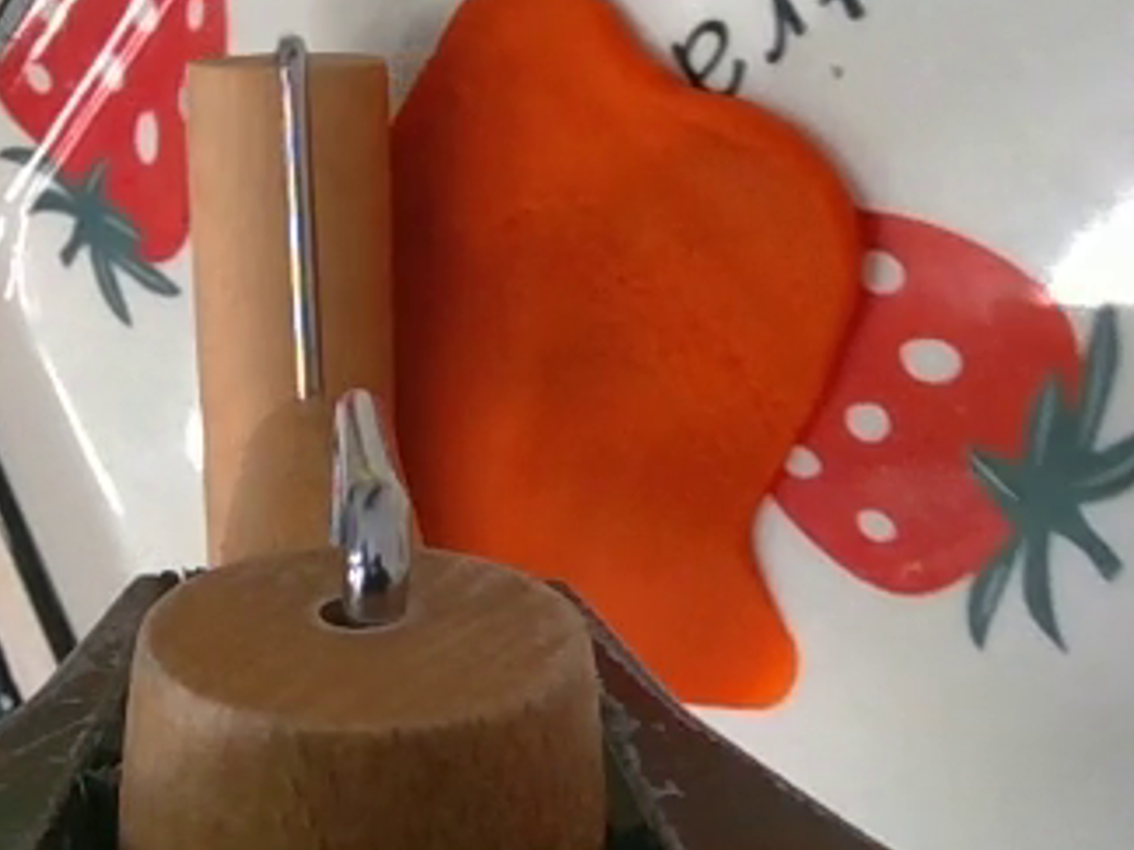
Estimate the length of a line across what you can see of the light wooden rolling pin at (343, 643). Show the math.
True span ~ 2.7 cm
Endpoints: (140, 640), (588, 647)
Span in pixels = sqrt((588 - 140)**2 + (647 - 640)**2) = 448 px
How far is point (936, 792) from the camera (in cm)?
19.3
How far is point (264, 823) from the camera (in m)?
0.083
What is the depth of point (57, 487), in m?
0.338
